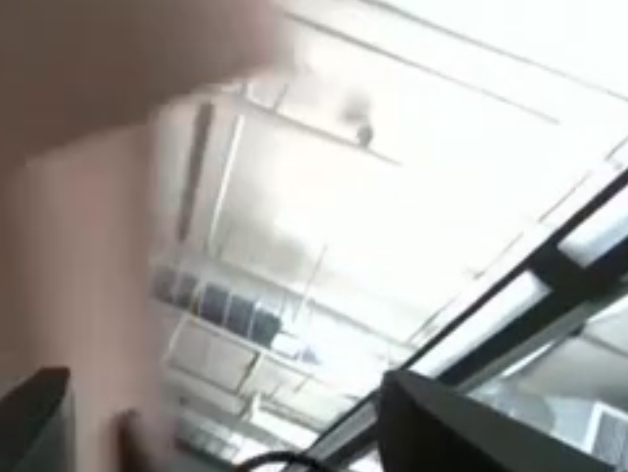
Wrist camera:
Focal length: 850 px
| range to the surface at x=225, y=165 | 3619 millimeters |
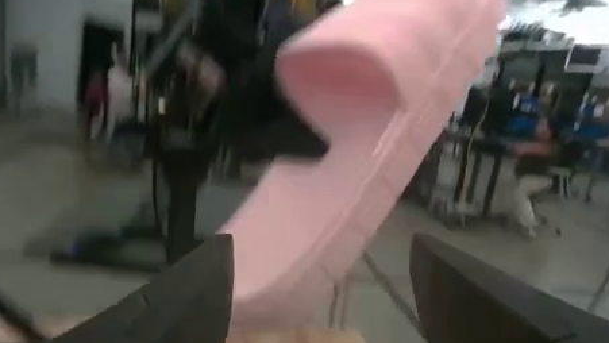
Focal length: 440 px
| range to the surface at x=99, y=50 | 5074 millimeters |
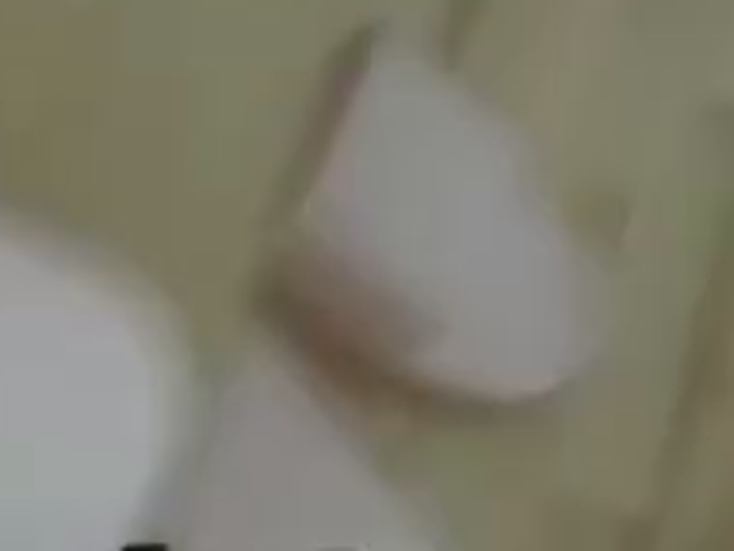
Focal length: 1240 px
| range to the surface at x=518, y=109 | 538 millimeters |
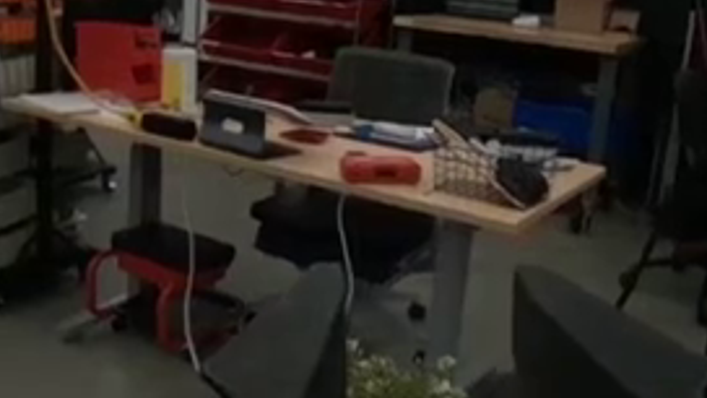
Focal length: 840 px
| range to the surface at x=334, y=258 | 2787 millimeters |
